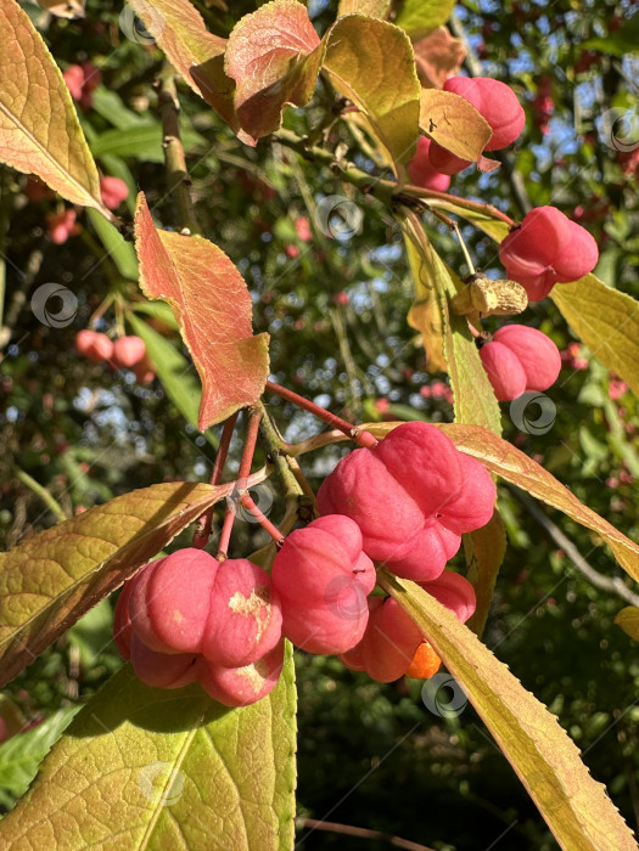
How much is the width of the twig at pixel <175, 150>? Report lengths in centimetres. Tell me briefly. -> Roughly 0.2 cm.
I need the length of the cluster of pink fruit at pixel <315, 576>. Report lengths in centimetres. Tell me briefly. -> close to 3.2 cm
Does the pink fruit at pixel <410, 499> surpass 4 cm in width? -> No.
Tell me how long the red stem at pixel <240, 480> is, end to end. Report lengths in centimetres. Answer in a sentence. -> It comes to about 1.3 cm.
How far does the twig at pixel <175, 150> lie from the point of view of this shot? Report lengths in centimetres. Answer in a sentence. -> That's 14.6 cm.
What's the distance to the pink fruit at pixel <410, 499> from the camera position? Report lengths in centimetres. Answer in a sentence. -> The camera is 10.5 cm from the pink fruit at pixel <410, 499>.
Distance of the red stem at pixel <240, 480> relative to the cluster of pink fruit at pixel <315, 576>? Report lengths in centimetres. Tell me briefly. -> 1.2 cm
